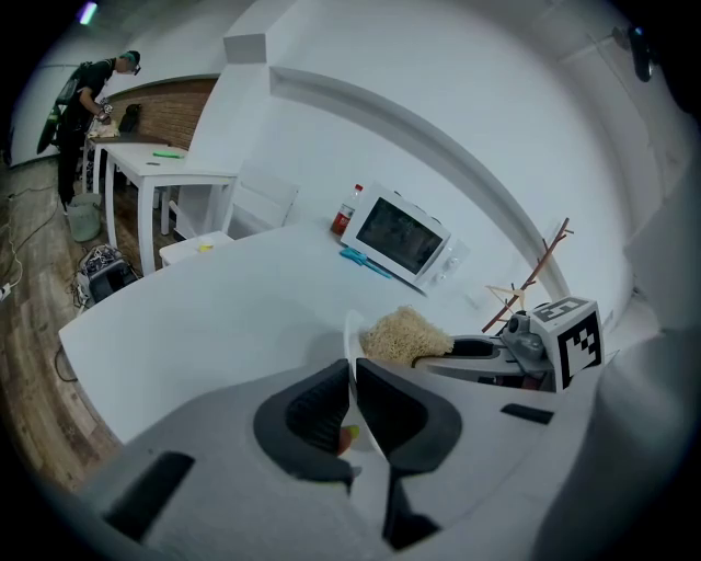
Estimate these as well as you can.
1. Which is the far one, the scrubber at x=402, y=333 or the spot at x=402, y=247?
the spot at x=402, y=247
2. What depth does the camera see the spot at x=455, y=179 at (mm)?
around 817 millimetres
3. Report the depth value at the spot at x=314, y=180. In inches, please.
around 35.8 inches
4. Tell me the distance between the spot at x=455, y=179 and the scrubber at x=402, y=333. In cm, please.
around 110.2 centimetres
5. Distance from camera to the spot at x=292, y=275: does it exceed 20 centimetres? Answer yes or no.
yes
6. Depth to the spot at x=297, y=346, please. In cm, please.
around 18.7 centimetres
